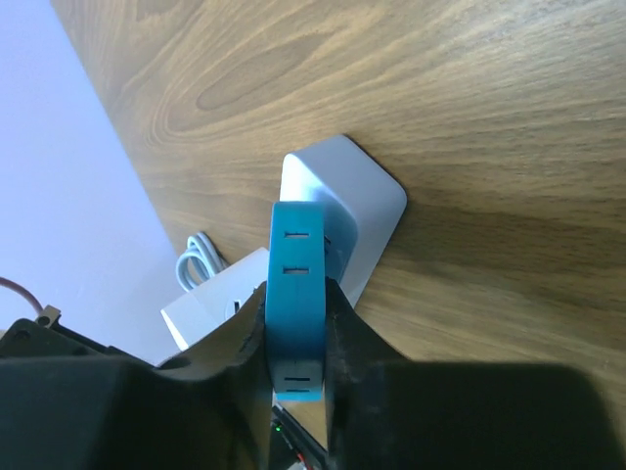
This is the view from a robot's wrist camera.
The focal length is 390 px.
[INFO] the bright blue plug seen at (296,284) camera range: 11 centimeters
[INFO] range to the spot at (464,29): 10 centimeters
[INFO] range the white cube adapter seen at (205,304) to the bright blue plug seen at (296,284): 8 centimeters
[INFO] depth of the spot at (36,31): 57 centimeters
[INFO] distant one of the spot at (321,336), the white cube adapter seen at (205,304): the white cube adapter seen at (205,304)
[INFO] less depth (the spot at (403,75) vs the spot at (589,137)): the spot at (589,137)
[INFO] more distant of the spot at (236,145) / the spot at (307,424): the spot at (307,424)
